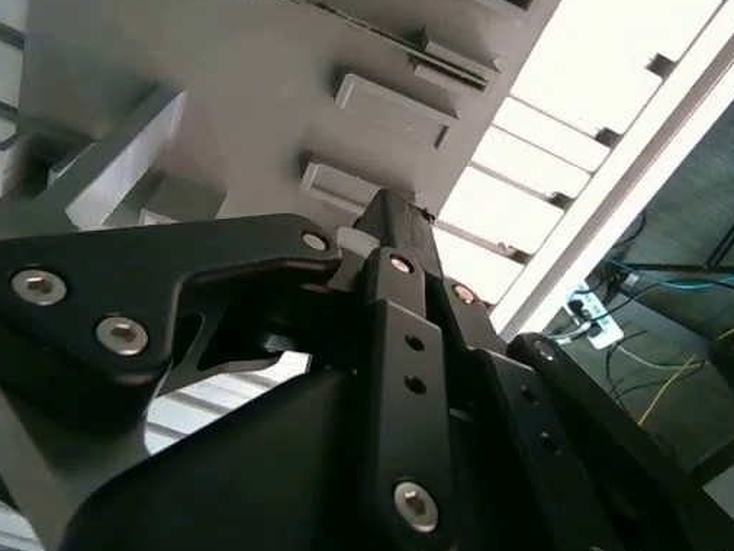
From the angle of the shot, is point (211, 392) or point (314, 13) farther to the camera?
point (211, 392)

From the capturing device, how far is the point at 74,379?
68mm

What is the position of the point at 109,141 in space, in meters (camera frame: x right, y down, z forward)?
(-0.097, -0.051, 0.212)

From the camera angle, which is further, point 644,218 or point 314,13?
point 644,218

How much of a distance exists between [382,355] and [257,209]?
0.754 feet

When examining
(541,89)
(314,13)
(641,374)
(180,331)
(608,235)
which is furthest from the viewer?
(641,374)

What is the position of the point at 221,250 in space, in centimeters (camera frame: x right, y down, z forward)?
(-2.5, -0.4, 10.0)

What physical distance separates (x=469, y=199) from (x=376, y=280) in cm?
20.3

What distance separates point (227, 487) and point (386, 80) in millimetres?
231

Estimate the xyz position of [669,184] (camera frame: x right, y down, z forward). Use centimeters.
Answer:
(63.1, -19.0, 119.9)

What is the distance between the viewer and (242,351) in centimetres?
11.2

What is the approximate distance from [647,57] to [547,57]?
0.157ft

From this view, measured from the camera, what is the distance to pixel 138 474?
6.2 cm

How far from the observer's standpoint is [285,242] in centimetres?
11.1

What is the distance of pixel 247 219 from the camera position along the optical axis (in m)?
0.112

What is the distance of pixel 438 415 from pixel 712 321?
148.3 centimetres

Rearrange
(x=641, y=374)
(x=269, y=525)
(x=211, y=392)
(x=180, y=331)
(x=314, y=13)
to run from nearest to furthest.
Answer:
(x=269, y=525)
(x=180, y=331)
(x=314, y=13)
(x=211, y=392)
(x=641, y=374)

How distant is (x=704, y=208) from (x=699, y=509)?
132.5cm

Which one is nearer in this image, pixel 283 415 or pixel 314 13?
pixel 283 415

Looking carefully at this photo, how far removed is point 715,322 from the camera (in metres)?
1.340

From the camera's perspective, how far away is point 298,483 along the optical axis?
0.070 meters

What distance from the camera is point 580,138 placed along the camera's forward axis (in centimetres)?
28.9

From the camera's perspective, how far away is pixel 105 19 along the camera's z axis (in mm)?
251
